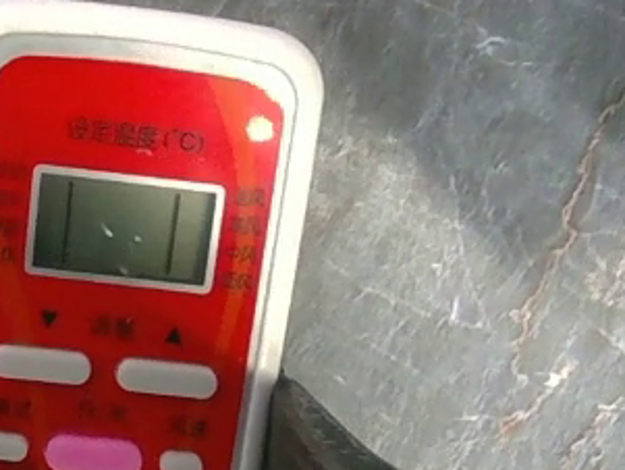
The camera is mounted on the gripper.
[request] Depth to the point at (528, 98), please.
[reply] It's about 155mm away.
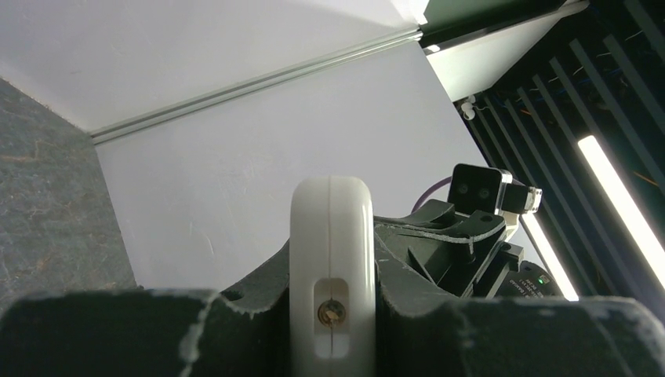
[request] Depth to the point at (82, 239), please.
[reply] It's about 607mm away.
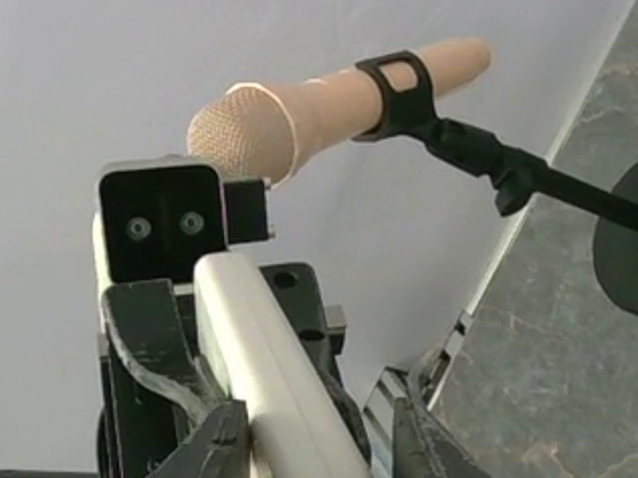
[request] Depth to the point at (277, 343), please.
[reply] It's about 173mm away.
